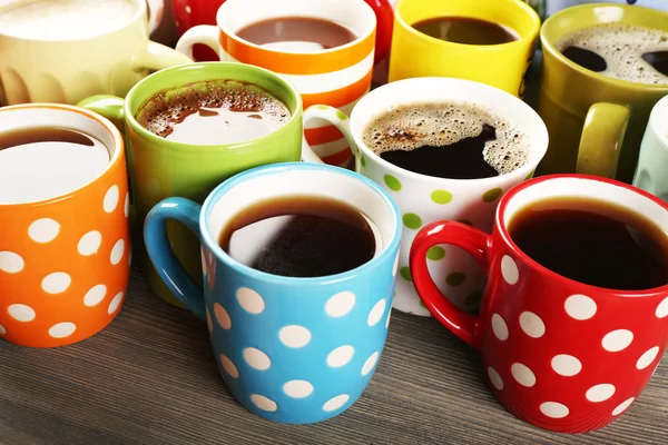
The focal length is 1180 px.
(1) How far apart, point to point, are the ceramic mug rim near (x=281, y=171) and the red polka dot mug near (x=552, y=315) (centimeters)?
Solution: 13.7
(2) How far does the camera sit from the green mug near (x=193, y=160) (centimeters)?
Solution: 51.9
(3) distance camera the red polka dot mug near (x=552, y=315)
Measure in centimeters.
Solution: 48.2
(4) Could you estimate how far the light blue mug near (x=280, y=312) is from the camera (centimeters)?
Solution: 47.2
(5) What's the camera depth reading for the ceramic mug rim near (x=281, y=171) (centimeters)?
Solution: 52.8
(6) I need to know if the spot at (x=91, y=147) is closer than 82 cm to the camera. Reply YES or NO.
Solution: YES
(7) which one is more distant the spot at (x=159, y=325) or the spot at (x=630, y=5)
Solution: spot at (x=630, y=5)
